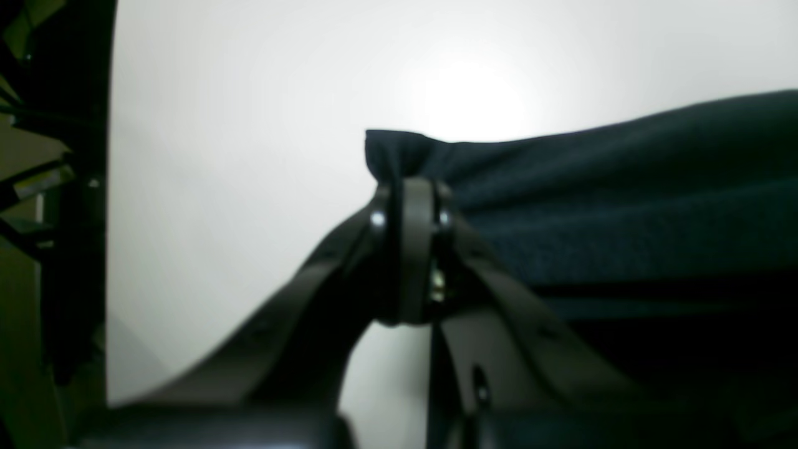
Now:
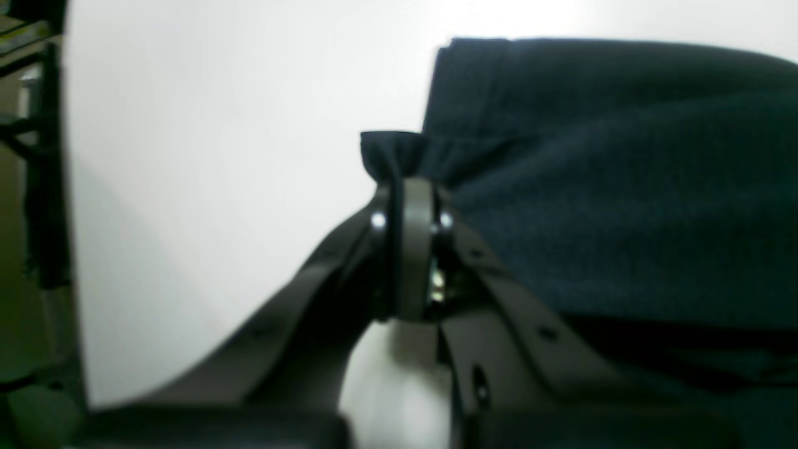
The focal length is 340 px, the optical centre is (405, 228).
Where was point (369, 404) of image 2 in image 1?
out of view
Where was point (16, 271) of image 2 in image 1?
[30, 358]
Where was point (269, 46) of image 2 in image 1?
[273, 225]
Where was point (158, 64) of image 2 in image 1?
[186, 235]
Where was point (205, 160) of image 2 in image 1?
[223, 314]
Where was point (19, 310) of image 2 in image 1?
[29, 398]
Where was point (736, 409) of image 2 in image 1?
out of view
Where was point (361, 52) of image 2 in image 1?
hidden
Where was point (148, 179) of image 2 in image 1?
[176, 328]
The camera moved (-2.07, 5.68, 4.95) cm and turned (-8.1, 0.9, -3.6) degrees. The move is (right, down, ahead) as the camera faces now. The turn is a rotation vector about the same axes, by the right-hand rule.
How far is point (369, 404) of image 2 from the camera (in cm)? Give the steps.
Match in image 1: out of view, so can't triangulate
Depth ≈ 17.4 cm
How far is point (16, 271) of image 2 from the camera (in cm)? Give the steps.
Match in image 1: (30, 358)
Lens distortion: too large to triangulate
Depth ≈ 113.2 cm
